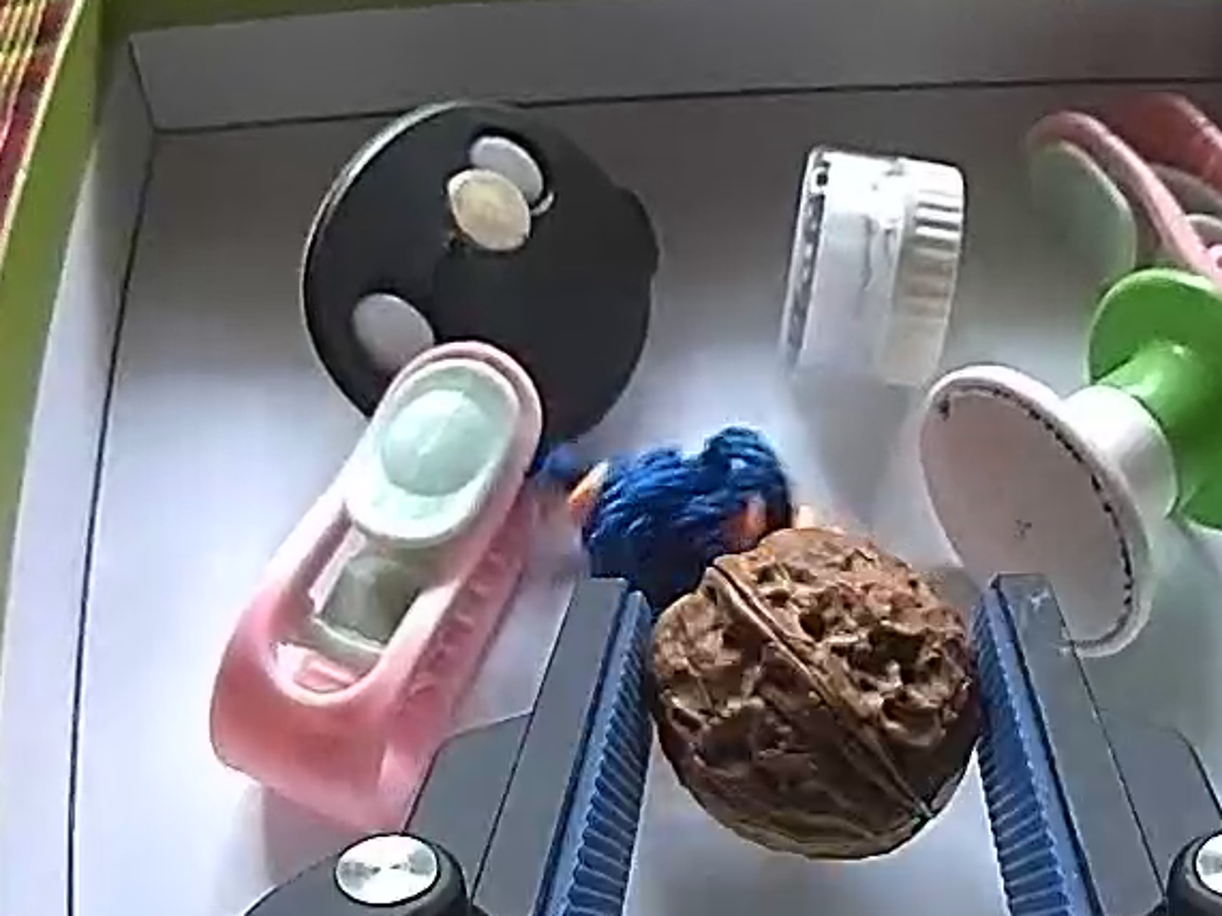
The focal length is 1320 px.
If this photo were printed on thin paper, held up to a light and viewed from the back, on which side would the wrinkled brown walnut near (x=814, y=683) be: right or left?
left
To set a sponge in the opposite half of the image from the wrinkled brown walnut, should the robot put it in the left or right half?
left
